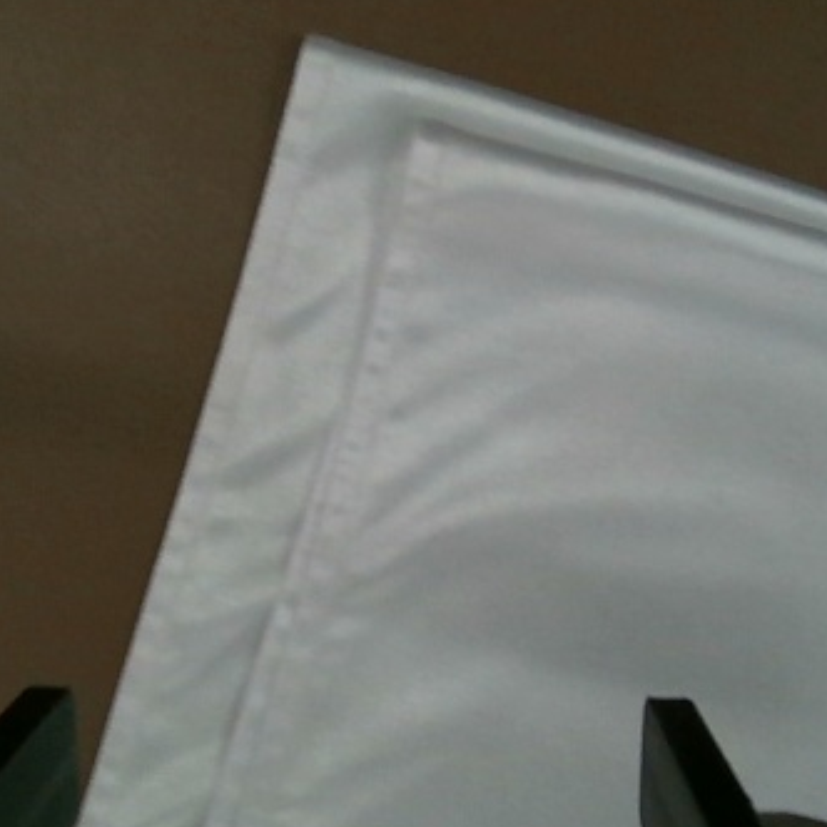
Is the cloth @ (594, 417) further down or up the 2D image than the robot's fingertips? Up
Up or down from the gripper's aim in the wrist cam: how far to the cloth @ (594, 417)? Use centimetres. 3.3 centimetres up
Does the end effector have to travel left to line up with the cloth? No
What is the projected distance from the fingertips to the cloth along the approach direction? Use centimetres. About 17.4 centimetres
